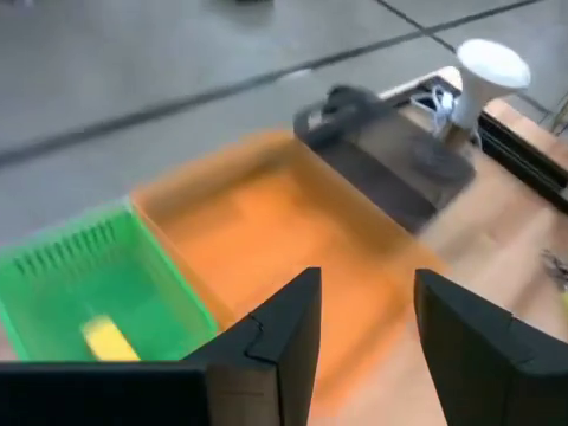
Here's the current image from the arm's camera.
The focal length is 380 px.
Query: If a printed copy of the photo were rotated by 180 degrees twice, where would the green tray located at (95, 270) be, left or right?
Result: left
Query: If the robot's rightward approach in the camera view was meant to end in line with the yellow eraser block located at (108, 343), which error did it make, stopped short or overshot?
Result: overshot
